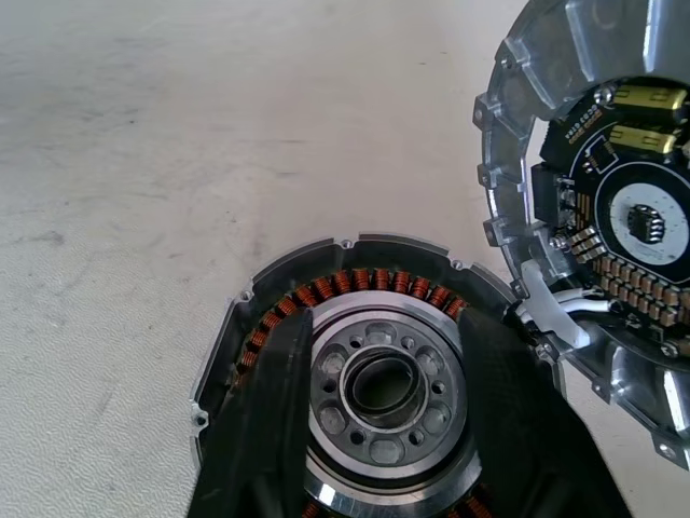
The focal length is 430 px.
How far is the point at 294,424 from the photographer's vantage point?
6.6 cm

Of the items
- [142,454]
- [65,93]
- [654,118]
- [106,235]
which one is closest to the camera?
[654,118]

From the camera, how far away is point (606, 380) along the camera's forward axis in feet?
0.309

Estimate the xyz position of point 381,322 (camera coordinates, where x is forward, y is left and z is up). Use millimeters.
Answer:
(116, -11, -18)

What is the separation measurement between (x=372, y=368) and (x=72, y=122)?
7.18 inches

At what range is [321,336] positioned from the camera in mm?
112

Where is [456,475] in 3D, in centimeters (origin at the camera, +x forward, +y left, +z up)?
(9.5, -2.6, -5.0)

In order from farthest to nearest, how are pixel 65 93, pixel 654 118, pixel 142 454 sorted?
pixel 65 93 > pixel 142 454 > pixel 654 118

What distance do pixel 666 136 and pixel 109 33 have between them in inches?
10.97

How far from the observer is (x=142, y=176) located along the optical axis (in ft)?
0.580

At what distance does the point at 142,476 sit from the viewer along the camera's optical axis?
11.2 cm

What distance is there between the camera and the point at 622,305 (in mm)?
89

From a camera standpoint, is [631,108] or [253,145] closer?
[631,108]

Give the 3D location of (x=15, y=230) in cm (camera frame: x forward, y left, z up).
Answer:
(15.7, 12.2, 0.9)

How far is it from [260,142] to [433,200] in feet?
0.269

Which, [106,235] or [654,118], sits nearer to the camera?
[654,118]

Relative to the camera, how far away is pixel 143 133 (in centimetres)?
19.4

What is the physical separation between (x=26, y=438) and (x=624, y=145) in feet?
0.521

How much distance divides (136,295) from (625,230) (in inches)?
5.51

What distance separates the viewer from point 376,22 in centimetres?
27.5

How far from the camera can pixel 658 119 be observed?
0.225ft

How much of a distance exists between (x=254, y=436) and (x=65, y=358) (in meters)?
0.099

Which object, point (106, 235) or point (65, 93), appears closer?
point (106, 235)
